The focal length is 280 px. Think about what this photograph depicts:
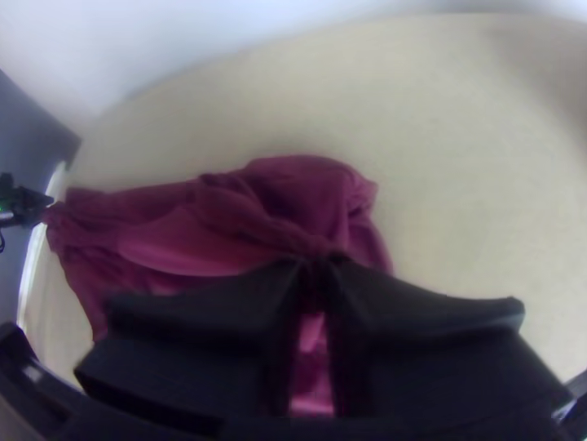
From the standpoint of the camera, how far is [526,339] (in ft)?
0.305

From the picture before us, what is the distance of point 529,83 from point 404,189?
0.132 meters

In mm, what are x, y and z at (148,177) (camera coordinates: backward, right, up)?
(-296, -171, 46)

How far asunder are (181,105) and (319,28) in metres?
0.243

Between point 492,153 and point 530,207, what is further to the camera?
point 492,153

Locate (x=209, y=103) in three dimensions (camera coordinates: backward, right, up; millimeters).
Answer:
(-295, -100, 133)

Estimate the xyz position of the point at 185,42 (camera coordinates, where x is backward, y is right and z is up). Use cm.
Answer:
(-44.4, -22.5, 34.1)

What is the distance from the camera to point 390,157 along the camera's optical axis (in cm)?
16.6

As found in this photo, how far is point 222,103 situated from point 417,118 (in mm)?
207

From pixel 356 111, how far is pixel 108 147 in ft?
1.543

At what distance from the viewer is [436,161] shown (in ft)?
0.492

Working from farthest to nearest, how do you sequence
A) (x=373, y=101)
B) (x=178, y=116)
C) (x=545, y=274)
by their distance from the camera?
(x=178, y=116) > (x=373, y=101) > (x=545, y=274)

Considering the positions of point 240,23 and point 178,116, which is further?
point 240,23

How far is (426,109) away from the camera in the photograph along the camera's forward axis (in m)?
0.165

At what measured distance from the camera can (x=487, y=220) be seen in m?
0.124

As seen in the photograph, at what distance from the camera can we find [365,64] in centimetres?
20.7

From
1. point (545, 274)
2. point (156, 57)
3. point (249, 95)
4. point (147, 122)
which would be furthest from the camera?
point (156, 57)

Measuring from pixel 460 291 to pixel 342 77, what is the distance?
18.8cm

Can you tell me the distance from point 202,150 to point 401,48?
210 millimetres

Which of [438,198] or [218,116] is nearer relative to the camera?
[438,198]

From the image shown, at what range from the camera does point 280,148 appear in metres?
0.212

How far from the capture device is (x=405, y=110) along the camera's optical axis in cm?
17.2

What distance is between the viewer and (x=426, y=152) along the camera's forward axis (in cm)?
15.4
